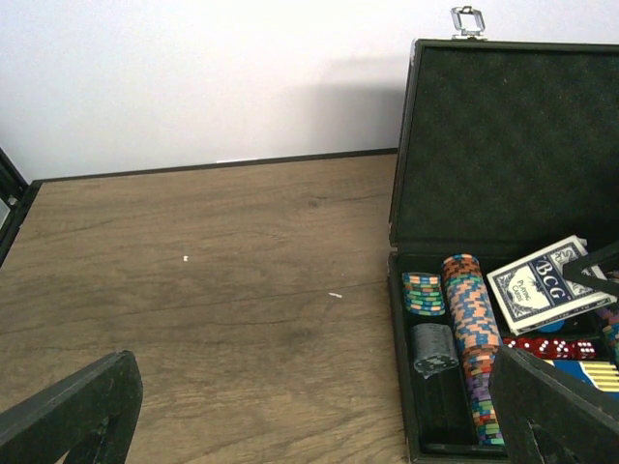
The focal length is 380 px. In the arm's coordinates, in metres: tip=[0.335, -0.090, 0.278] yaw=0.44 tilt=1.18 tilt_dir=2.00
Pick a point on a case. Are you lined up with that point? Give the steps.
Case: at (508, 168)
Where the gripper would land if lowered vertically: below the image
Error right in the image ≈ 0.196 m
Error up in the image ≈ 0.265 m
Image right, in the arm's axes = (cos(yaw), sin(yaw)) = (cos(0.44), sin(0.44)) = (0.905, 0.426)
Image up, in the arm's axes = (-sin(yaw), cos(yaw)) = (-0.426, 0.905)
Move = error right × image right + error up × image up = 0.196 × (0.905, 0.426) + 0.265 × (-0.426, 0.905) = (0.064, 0.323) m
Goal = tip + move = (0.335, -0.090) + (0.064, 0.323) = (0.399, 0.233) m
Distance to move = √(0.064² + 0.323²) = 0.329 m
Lined up (within 0.02 m)? 0.329 ≥ 0.02, so no
